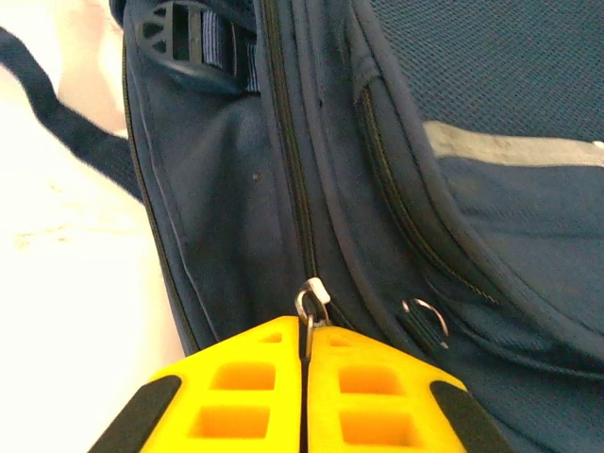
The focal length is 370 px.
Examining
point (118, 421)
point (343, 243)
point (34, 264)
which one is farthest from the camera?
point (34, 264)

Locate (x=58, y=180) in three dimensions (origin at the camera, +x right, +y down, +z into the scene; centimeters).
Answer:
(-10.5, -1.9, 15.8)

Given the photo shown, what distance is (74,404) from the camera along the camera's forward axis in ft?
0.473

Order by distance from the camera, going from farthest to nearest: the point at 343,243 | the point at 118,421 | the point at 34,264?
1. the point at 34,264
2. the point at 343,243
3. the point at 118,421

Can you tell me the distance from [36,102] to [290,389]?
0.166m

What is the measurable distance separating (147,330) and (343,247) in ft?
0.352

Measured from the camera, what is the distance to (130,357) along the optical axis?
6.13 inches

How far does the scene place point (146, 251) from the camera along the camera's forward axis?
6.58 inches

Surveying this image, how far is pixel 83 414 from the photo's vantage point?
0.475ft

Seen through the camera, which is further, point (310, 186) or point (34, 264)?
point (34, 264)

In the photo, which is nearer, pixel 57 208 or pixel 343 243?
pixel 343 243

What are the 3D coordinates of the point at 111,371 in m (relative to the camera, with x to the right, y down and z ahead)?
(-0.078, 0.061, 0.152)

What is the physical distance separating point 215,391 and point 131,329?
0.375 ft

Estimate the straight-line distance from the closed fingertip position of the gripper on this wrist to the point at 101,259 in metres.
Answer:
0.109

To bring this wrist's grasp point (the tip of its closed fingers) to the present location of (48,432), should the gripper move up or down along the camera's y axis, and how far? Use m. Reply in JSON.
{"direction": "down", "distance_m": 0.049}

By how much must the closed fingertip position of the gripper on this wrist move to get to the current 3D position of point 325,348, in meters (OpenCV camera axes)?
(0.004, -0.005, -0.021)

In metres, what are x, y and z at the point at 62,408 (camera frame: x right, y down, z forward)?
(-0.093, 0.071, 0.142)

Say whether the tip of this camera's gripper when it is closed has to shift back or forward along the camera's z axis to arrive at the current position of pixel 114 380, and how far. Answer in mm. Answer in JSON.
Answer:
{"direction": "forward", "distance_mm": 56}

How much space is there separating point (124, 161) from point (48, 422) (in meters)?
0.106

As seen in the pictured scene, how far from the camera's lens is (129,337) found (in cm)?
15.7

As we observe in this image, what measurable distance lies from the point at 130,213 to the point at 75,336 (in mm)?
56

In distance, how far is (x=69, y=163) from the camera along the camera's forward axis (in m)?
0.161

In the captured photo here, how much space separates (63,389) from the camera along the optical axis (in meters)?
0.144

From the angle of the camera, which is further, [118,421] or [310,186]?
[310,186]

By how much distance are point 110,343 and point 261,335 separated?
0.347ft

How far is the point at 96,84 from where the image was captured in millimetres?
172

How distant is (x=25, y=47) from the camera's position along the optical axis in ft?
0.532
